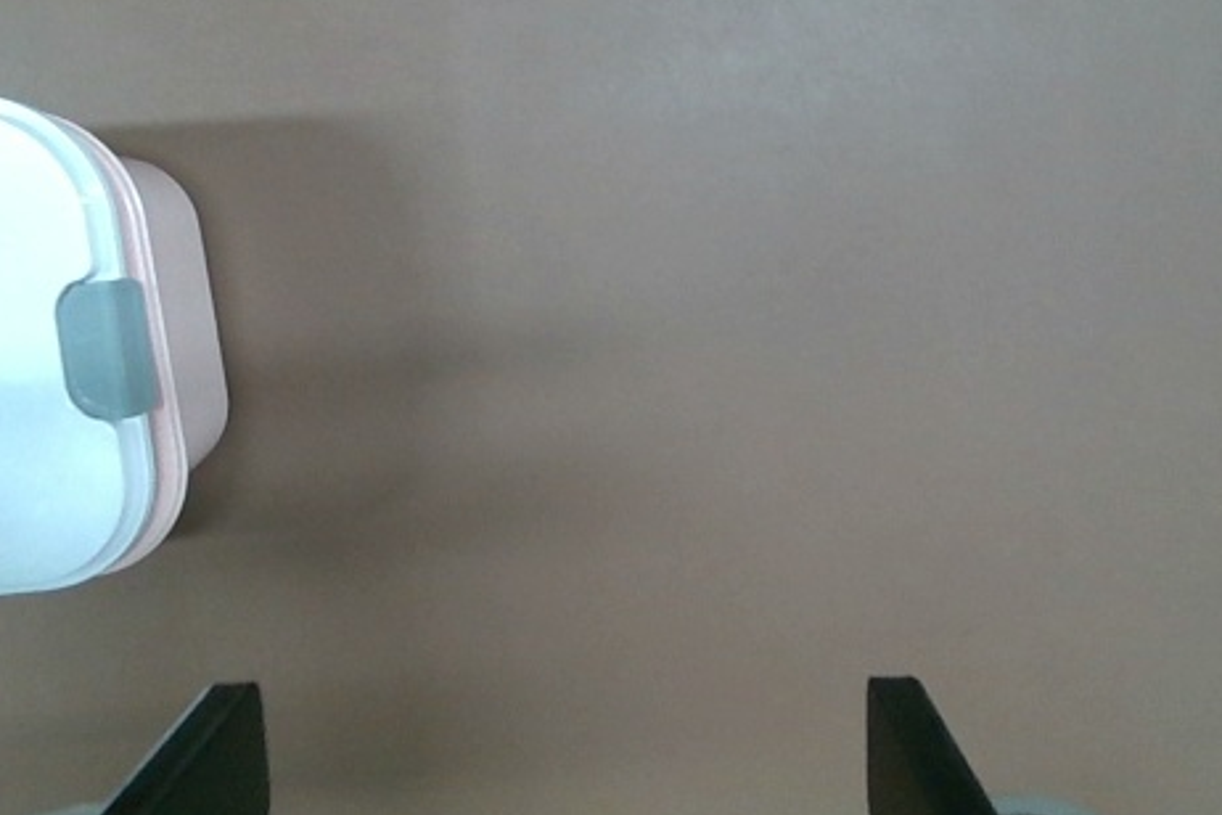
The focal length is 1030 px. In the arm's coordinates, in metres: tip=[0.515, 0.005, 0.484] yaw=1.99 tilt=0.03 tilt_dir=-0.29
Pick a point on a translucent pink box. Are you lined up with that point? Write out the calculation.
Translucent pink box: pixel (162, 382)
Going straight down, the gripper lands at: (626, 313)
Gap right in the picture ≈ -0.234 m
Gap up in the picture ≈ -0.017 m
Picture right, in the arm's axes = (cos(yaw), sin(yaw)) = (cos(1.99), sin(1.99)) = (-0.407, 0.913)
Picture up, in the arm's axes = (-sin(yaw), cos(yaw)) = (-0.913, -0.407)
Move = gap right × picture right + gap up × picture up = -0.234 × (-0.407, 0.913) + (-0.017) × (-0.913, -0.407) = (0.111, -0.207) m
Goal = tip + move = (0.515, 0.005) + (0.111, -0.207) = (0.626, -0.202) m
Length of the move = √(0.111² + (-0.207)²) = 0.235 m
Lined up (within 0.02 m)? 0.235 ≥ 0.02, so no
